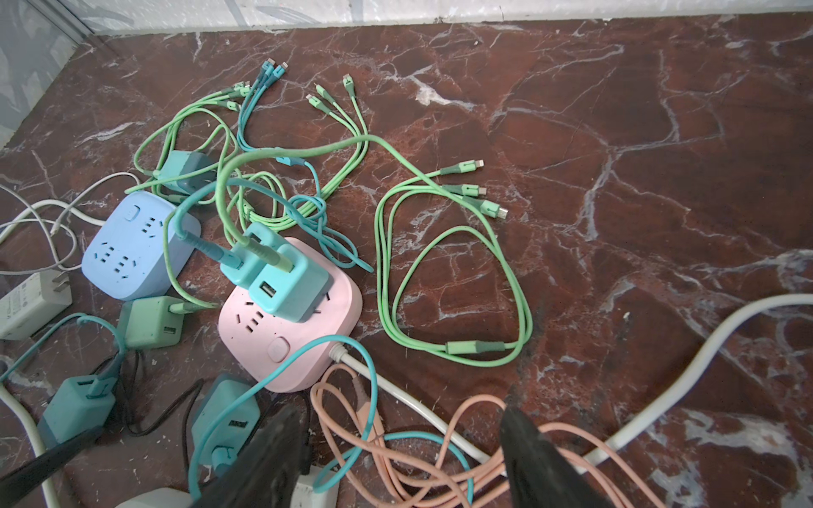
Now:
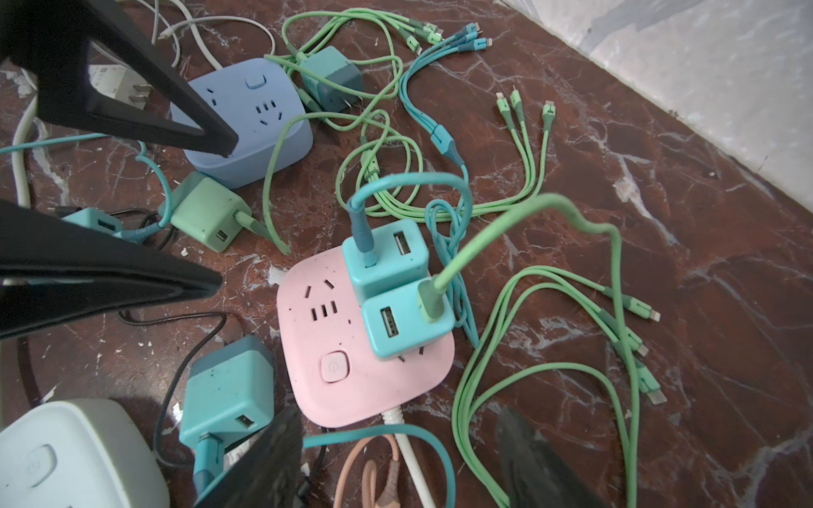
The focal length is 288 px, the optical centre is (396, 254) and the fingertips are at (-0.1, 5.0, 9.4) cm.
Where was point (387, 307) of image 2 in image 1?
[263, 282]
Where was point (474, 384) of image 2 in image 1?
[385, 295]
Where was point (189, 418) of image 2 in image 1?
[199, 446]
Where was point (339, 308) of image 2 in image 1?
[263, 312]
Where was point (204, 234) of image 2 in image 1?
[153, 336]
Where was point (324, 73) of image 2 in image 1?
[176, 172]
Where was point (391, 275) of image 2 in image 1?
[257, 262]
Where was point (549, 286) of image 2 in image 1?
[405, 196]
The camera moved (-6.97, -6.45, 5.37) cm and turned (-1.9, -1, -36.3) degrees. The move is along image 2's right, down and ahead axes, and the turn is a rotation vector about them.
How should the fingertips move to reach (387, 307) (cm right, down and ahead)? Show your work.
In image 1: (263, 282)
Lens distortion: small
Corrected for the turn = (263, 282) rotated by (1.9, 1, 36.3) degrees = (281, 191)
Disparity in y = 191 - 307 = -116 px
Pixels from centre = 191 - 254 = -63 px
Depth = (focal length * move down - pixels from centre * move ahead) / disparity = (288 * (-6.45) - (-63) * 5.37) / (-116) = (-1857.6 - (-338.31)) / (-116) = -1519.29 / (-116) = 13.1 cm
Right of the camera ~ -0.4 cm
Down from the camera ~ 2.2 cm
From the fingertips = (right, down, depth) - fingertips = (-0.4, 2.2, 13.1) - (-0.1, 5.0, 9.4) = (-0.3, -2.8, 3.7) cm
Between the fingers? no
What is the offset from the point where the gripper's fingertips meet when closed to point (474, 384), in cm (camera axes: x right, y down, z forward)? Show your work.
In image 1: (385, 295)
Lens distortion: small
Corrected for the turn = (385, 295) rotated by (1.9, 1, 36.3) degrees = (371, 273)
Disparity in y = 273 - 384 = -111 px
Pixels from centre = 273 - 254 = 19 px
Depth = (focal length * move down - pixels from centre * move ahead) / disparity = (288 * (-6.45) - 19 * 5.37) / (-111) = (-1857.6 - 102.03) / (-111) = -1959.63 / (-111) = 17.7 cm
Right of the camera ~ 4.9 cm
Down from the camera ~ 7.5 cm
From the fingertips = (right, down, depth) - fingertips = (4.9, 7.5, 17.7) - (-0.1, 5.0, 9.4) = (5.0, 2.5, 8.3) cm
Between the fingers? no
